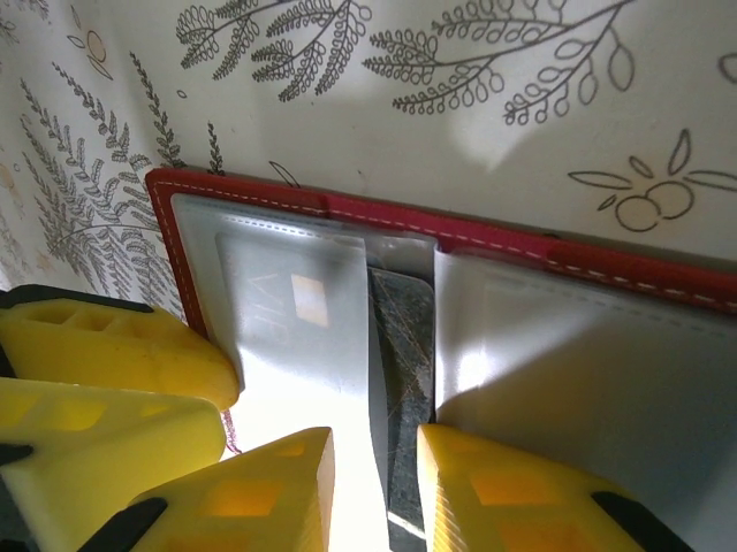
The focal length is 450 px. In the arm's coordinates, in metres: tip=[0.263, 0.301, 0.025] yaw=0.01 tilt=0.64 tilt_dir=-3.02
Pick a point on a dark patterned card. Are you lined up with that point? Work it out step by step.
Dark patterned card: pixel (403, 332)
Spot straight below the gripper: (398, 423)
Error right in the picture ≈ 0.001 m
Error up in the picture ≈ 0.025 m
Picture right, in the arm's axes = (cos(yaw), sin(yaw)) = (cos(0.01), sin(0.01)) = (1.000, 0.010)
Picture up, in the arm's axes = (-sin(yaw), cos(yaw)) = (-0.010, 1.000)
Move = error right × picture right + error up × picture up = 0.001 × (1.000, 0.010) + 0.025 × (-0.010, 1.000) = (0.001, 0.025) m
New position = tip + move = (0.263, 0.301) + (0.001, 0.025) = (0.264, 0.326) m
Length of the move = √(0.001² + 0.025²) = 0.025 m
Lined up (within 0.02 m)? 0.025 ≥ 0.02, so no
